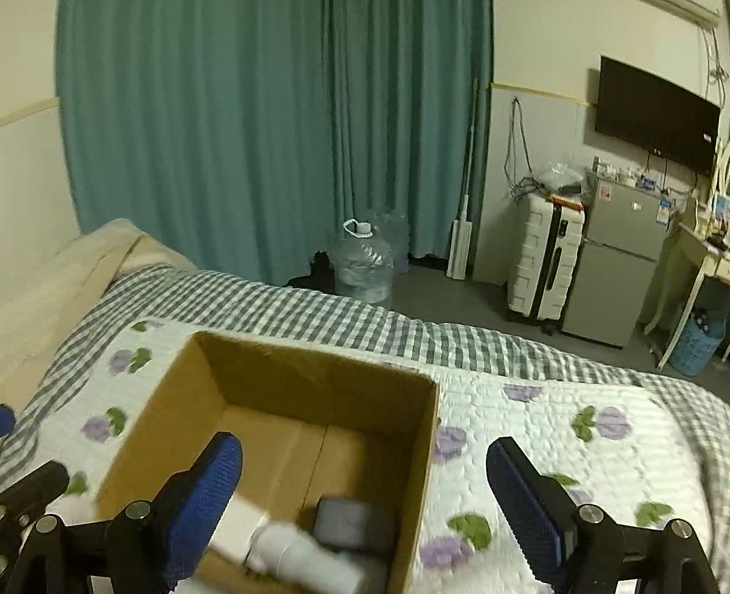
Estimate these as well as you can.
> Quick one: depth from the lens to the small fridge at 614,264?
1446 mm, roughly.
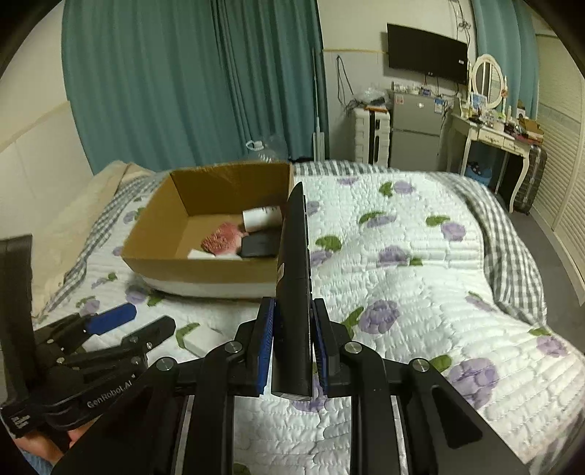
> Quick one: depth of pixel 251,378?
64 mm, roughly.
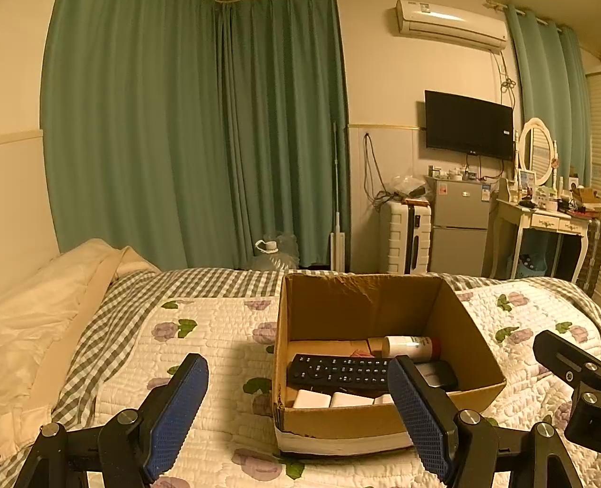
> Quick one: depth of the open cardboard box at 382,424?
195 mm, roughly.
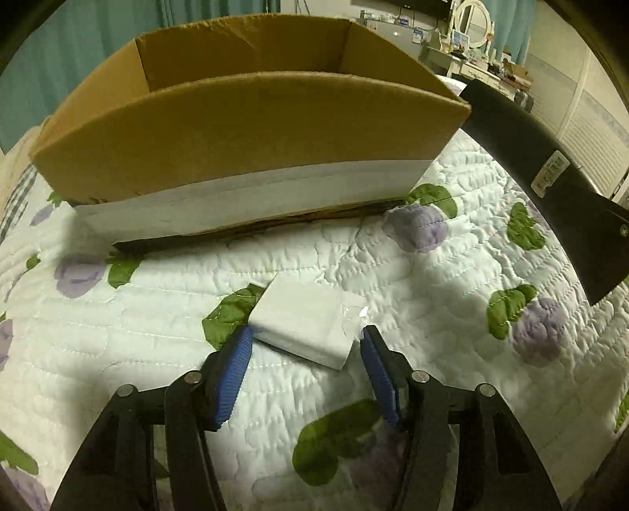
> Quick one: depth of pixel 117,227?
98 mm, roughly.
